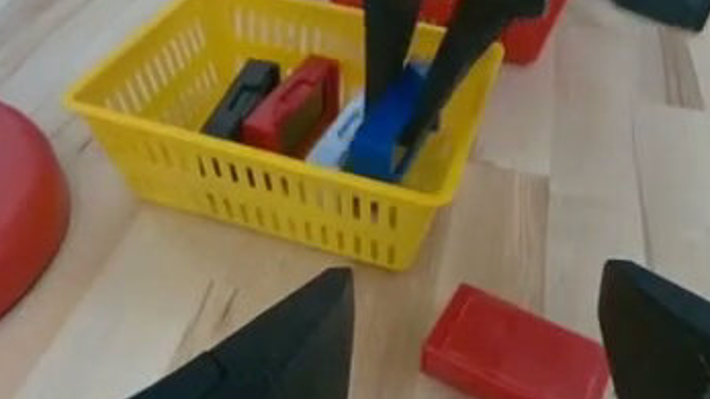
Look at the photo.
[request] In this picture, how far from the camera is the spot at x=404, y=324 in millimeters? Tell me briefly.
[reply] Estimated at 258 mm.
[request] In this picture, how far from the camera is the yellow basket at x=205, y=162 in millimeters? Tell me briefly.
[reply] Estimated at 252 mm.
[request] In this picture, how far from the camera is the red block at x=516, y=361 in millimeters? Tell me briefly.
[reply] Estimated at 228 mm.
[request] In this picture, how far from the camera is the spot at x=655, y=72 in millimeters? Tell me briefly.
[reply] Estimated at 387 mm.
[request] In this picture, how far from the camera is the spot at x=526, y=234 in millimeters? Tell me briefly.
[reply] Estimated at 291 mm.
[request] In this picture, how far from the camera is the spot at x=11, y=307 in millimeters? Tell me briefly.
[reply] Estimated at 261 mm.
